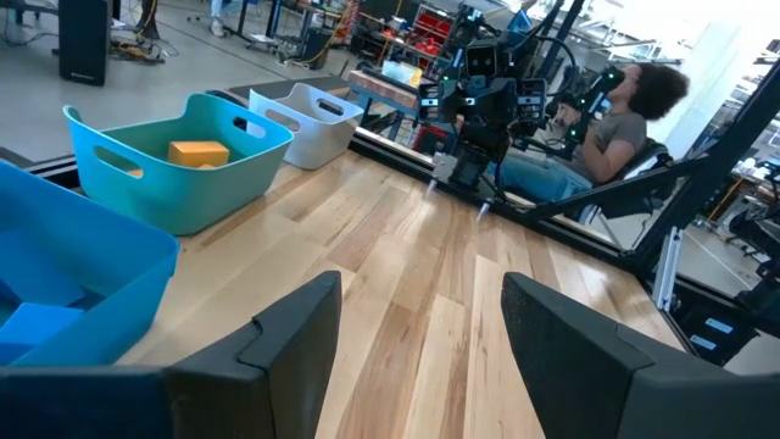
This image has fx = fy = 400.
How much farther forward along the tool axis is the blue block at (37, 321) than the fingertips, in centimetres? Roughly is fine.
Close to 9cm.
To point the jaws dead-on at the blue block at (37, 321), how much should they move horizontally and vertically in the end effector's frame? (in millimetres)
Move the gripper 206mm to the left and 69mm down.
